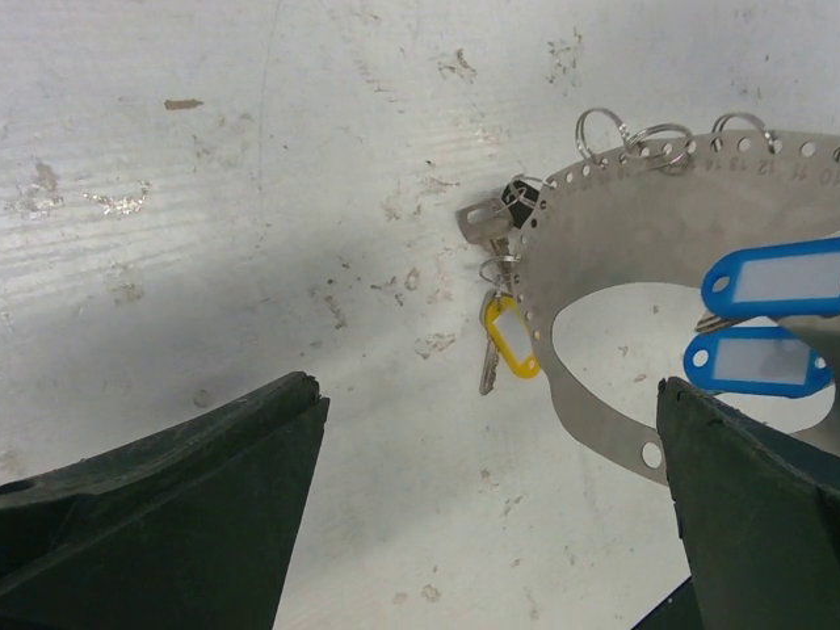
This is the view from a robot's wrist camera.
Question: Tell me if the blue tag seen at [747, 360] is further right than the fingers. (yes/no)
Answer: yes

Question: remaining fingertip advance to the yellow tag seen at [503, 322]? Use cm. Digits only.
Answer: 10.5

